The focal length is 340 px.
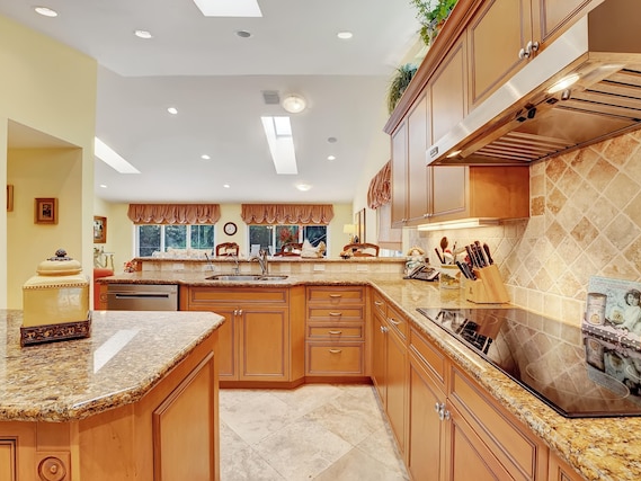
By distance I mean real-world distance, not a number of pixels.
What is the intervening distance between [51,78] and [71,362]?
3517 millimetres

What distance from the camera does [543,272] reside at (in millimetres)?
1509

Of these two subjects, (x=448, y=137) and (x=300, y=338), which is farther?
(x=300, y=338)

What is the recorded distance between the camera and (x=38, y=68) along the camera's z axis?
3055 mm

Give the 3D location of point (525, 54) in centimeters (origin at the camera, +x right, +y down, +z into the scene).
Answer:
(65, -59, 106)

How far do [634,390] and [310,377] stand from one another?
2.27m

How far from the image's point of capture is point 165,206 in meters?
9.39

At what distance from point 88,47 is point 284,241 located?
676cm

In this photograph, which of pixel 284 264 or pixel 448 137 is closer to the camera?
pixel 448 137

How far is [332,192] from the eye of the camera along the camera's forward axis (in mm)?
8475

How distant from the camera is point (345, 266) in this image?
10.5 feet

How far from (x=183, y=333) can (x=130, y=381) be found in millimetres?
371

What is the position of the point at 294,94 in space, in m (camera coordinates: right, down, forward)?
(-0.35, -1.96, 4.52)

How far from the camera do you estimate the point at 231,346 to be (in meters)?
2.61

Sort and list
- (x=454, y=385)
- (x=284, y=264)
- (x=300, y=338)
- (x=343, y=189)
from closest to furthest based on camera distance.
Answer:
1. (x=454, y=385)
2. (x=300, y=338)
3. (x=284, y=264)
4. (x=343, y=189)

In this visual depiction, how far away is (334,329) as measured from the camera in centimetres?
271

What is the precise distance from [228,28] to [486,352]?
3063mm

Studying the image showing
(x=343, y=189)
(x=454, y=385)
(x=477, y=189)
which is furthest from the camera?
(x=343, y=189)

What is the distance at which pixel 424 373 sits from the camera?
1.36m

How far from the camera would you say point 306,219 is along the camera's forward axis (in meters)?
9.47

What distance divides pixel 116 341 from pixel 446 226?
6.58 ft

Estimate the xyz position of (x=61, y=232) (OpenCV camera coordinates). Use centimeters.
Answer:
(-265, -8, 346)
